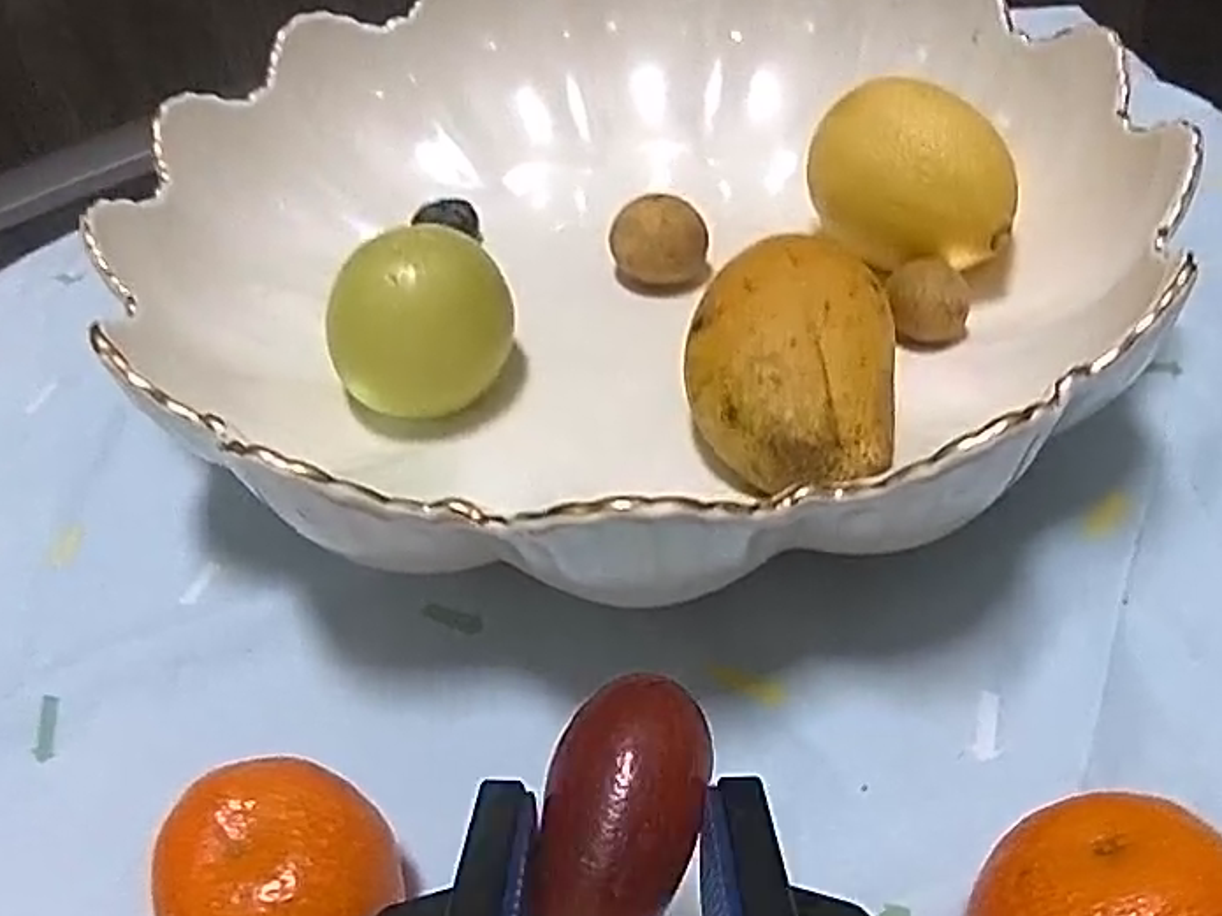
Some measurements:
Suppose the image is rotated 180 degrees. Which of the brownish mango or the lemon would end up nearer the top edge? the brownish mango
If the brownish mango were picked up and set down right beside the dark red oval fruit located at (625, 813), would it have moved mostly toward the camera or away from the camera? toward the camera
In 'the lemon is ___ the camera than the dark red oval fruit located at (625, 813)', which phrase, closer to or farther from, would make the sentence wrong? closer to
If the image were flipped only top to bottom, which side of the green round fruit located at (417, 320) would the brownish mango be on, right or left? right
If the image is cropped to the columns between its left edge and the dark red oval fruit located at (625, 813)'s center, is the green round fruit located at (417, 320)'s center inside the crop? yes
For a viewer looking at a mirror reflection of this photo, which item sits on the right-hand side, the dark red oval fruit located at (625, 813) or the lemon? the dark red oval fruit
